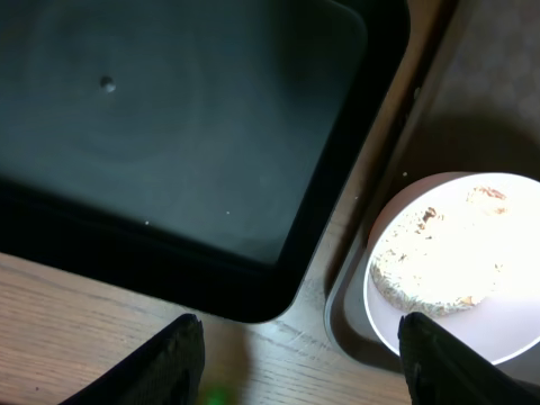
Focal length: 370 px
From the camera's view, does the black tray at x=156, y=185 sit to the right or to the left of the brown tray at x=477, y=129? left
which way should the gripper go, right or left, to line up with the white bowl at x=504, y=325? right
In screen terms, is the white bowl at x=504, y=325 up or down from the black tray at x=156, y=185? down
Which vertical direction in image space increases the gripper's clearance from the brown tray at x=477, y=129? down
